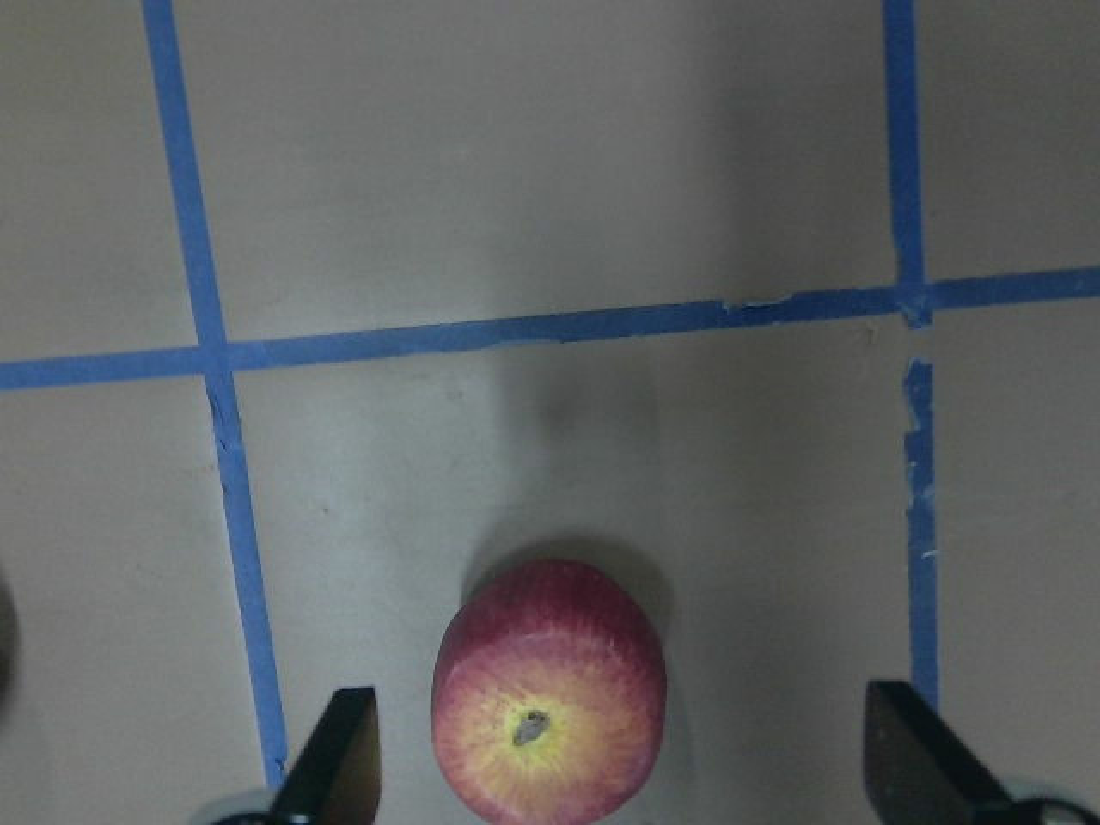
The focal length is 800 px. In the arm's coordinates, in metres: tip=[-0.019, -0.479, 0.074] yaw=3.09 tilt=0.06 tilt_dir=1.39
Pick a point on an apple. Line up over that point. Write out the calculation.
Apple: at (547, 688)
Spot straight below the gripper: (594, 516)
Offset right in the image ≈ -0.015 m
Offset up in the image ≈ -0.030 m
Image right, in the arm's axes = (cos(yaw), sin(yaw)) = (cos(3.09), sin(3.09)) = (-0.999, 0.052)
Image up, in the arm's axes = (-sin(yaw), cos(yaw)) = (-0.052, -0.999)
Move = offset right × image right + offset up × image up = -0.015 × (-0.999, 0.052) + (-0.030) × (-0.052, -0.999) = (0.017, 0.029) m
New position = tip + move = (-0.019, -0.479) + (0.017, 0.029) = (-0.002, -0.450) m
Length of the move = √(0.017² + 0.029²) = 0.034 m
Lined up to begin with (within 0.02 m)? 0.034 ≥ 0.02, so no
